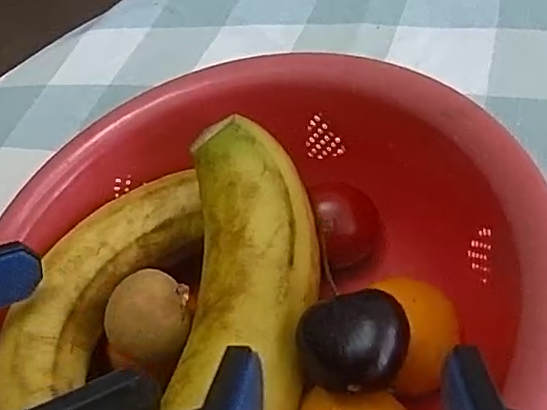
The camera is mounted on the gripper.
Q1. Horizontally speaking, is the tan longan between the tomato located at (349, 226) and the left edge of the image? Answer in JSON.
A1. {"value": "yes"}

Q2. After the wrist spins the camera half a turn around its viewing axis, where would the dark cherry located at (354, 340) be relative to the tan longan: left or right? Answer in JSON.
A2. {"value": "left"}

Q3. Compared with the tomato located at (349, 226), does the tan longan have more room between it and the photo's bottom edge? Answer in JSON.
A3. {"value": "no"}

